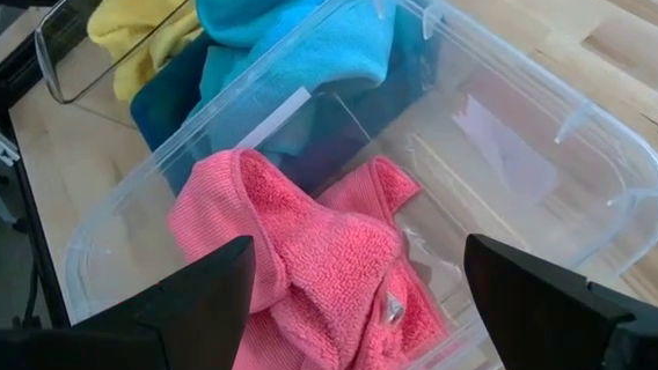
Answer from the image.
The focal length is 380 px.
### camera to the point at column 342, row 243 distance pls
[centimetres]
20.7 cm

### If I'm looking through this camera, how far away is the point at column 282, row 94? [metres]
0.239 m

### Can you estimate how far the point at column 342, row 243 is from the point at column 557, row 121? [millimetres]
118 mm

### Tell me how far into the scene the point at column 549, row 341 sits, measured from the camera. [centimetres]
7.2 cm

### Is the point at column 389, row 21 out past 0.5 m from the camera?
no

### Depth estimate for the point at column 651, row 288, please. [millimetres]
247 mm

